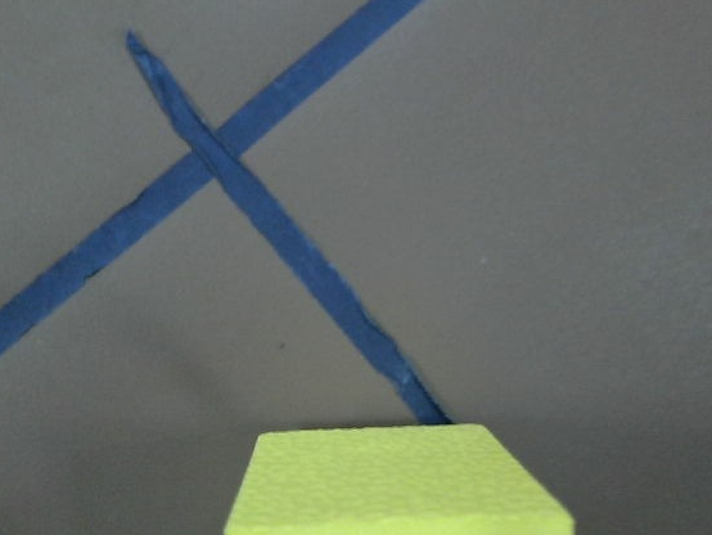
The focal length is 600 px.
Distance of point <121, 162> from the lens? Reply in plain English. Close to 18 cm.
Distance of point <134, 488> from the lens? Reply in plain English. Close to 18 cm.
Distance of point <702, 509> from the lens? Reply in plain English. Close to 19 cm.
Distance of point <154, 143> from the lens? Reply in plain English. Close to 18 cm.
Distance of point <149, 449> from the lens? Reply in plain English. Close to 18 cm.
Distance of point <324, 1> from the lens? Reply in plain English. Close to 18 cm.
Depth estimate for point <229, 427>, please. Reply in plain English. Roughly 18 cm.
